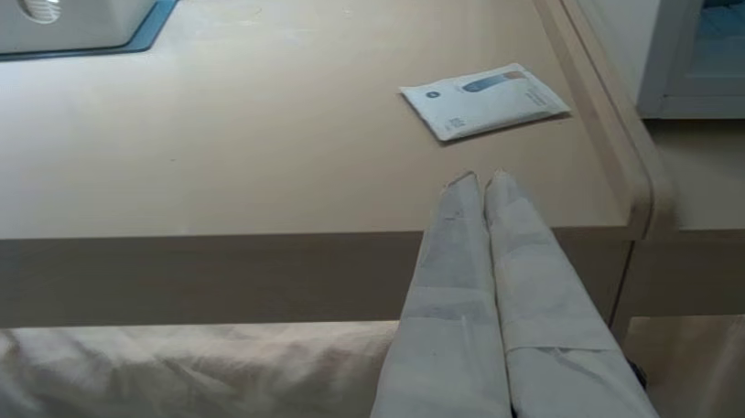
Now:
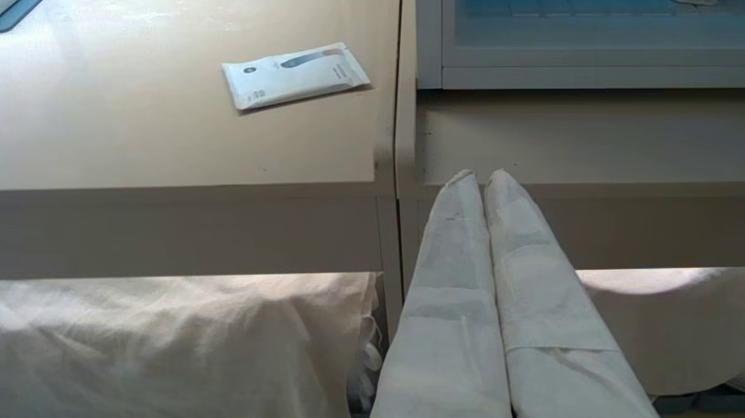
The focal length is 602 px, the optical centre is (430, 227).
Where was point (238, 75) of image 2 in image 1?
[423, 101]
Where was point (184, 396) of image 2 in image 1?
out of view
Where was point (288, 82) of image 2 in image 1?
[485, 110]
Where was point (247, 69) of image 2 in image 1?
[430, 94]
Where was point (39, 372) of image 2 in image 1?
[164, 406]
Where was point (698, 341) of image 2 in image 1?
out of view
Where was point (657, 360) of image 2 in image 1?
out of view
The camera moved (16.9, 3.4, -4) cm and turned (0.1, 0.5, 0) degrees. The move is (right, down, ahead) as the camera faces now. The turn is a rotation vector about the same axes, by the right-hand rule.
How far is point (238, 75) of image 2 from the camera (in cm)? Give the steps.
Same point in image 1: (423, 101)
Lens distortion: small
With the camera's turn undone = (423, 101) rotated by (-0.1, -0.5, 0) degrees = (418, 102)
Parallax in x = 418 − 238 = 180 px
Pixels from centre = 418 − 430 = -12 px
Depth = (focal length × move right − pixels from centre × move ahead) / parallax = (602 × 16.9 − (-12) × (-4)) / 180 = (10173.8 − 48) / 180 = 10125.8 / 180 = 56.3 cm
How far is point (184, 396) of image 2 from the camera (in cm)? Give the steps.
Same point in image 1: out of view, so can't triangulate
Depth ≈ 75.5 cm
